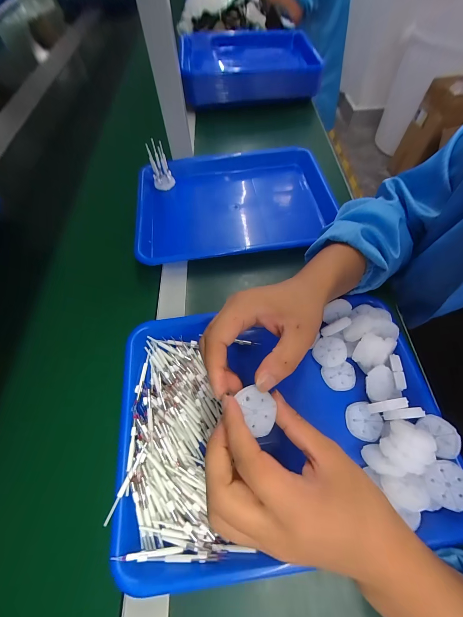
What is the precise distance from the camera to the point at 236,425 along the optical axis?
176 millimetres

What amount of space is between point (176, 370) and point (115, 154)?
0.600 m

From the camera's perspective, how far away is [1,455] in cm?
59.4

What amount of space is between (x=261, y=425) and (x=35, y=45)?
261.8cm

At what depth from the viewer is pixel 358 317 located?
313 millimetres

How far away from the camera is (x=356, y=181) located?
155.6cm

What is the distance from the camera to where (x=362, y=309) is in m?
0.323

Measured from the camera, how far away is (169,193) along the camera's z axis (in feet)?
1.558

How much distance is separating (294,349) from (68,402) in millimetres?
754

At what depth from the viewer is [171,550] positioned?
0.740ft

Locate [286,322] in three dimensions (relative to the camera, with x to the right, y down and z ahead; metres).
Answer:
(0.047, 0.012, 0.216)

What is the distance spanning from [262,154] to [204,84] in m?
0.264

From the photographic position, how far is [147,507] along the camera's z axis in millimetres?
234

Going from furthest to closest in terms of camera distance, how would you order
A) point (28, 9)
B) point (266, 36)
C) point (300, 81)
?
point (28, 9) > point (266, 36) > point (300, 81)

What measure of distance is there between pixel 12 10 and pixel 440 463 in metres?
2.266

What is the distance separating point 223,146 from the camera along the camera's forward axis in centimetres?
69.5

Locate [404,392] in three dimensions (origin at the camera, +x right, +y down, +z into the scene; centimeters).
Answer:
(18.7, 9.1, 27.2)

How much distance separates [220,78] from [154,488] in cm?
75.7

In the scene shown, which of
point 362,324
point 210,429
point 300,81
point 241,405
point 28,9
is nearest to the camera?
point 241,405

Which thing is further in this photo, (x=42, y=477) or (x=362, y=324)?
(x=42, y=477)

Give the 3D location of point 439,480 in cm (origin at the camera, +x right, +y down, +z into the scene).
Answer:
(19.6, 16.2, 23.7)

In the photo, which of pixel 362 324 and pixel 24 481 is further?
pixel 24 481

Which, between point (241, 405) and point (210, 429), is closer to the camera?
point (241, 405)
